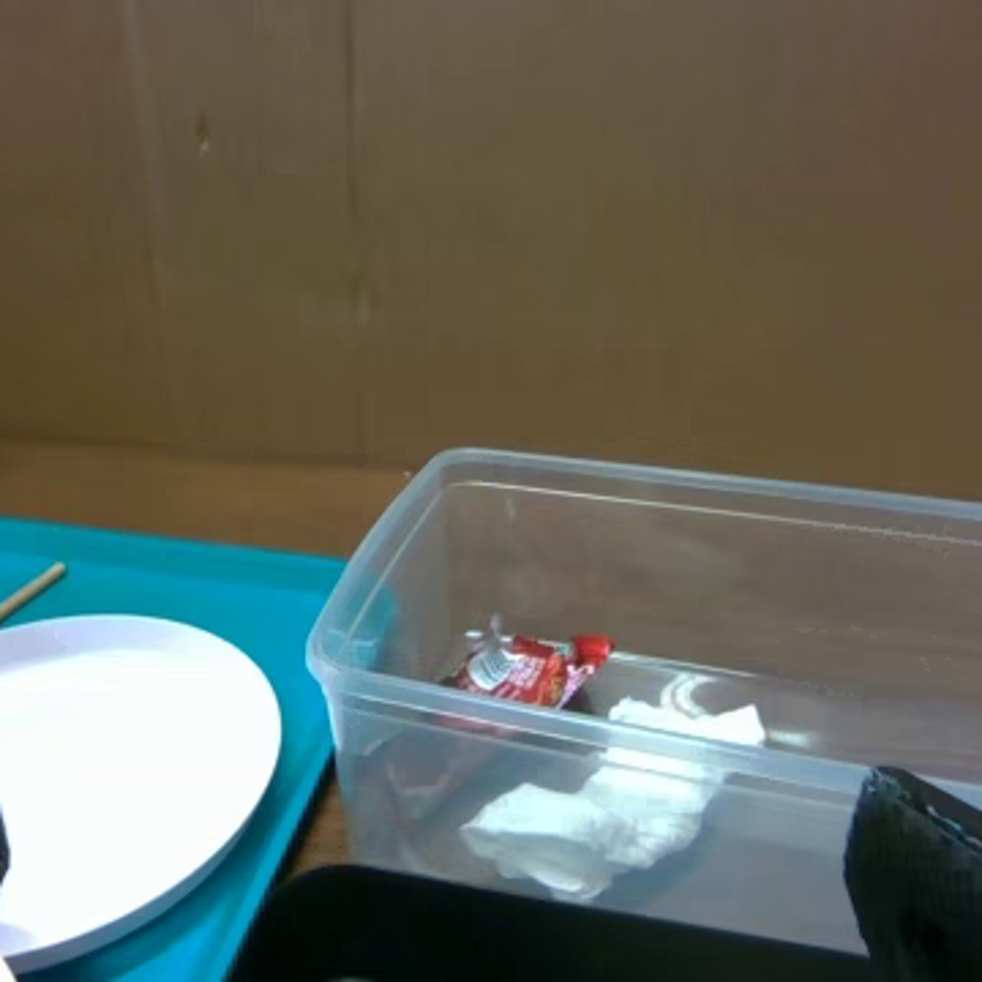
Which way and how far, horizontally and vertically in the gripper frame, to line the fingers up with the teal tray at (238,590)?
Shift 4.0 inches to the left and 7.2 inches down.
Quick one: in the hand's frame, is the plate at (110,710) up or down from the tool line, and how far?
For the arm to point straight at the plate at (110,710), its up/down shift in gripper coordinates is 6.9 inches down.
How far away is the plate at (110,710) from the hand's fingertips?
12.7 inches from the fingertips.
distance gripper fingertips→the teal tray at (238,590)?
Close to 15.9 inches.
